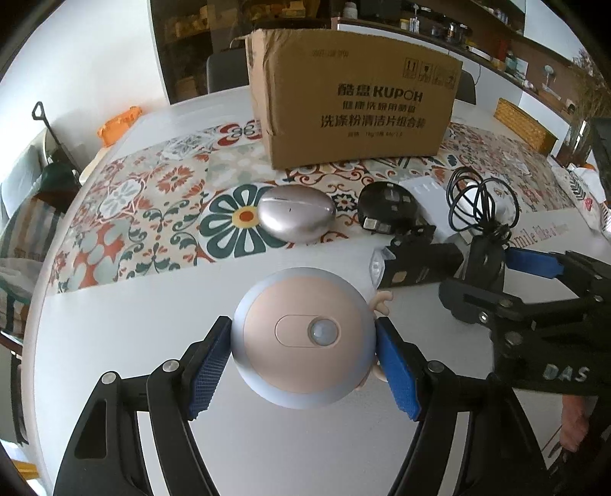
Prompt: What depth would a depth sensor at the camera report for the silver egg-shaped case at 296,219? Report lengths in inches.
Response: 6.6 in

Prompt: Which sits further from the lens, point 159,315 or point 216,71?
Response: point 216,71

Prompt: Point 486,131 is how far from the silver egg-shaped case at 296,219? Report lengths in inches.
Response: 24.4 in

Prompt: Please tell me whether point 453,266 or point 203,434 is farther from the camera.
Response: point 453,266

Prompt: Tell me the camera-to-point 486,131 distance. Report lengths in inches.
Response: 15.8 in

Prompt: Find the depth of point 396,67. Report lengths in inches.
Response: 6.1 in

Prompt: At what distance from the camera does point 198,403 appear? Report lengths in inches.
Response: 2.5 in

